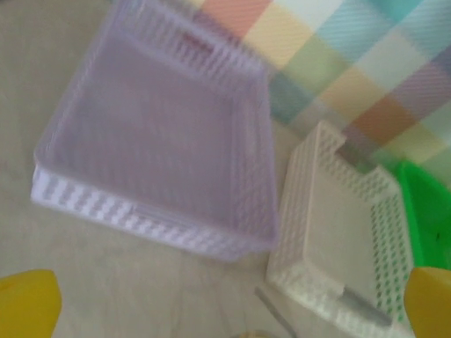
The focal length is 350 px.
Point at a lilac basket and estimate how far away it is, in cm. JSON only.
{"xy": [155, 150], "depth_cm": 45.1}
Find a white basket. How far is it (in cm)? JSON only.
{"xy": [344, 247], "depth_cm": 56.5}
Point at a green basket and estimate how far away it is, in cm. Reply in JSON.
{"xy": [449, 240], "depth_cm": 73.6}
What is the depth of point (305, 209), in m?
0.44
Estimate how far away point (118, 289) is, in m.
0.33
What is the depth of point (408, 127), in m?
0.65
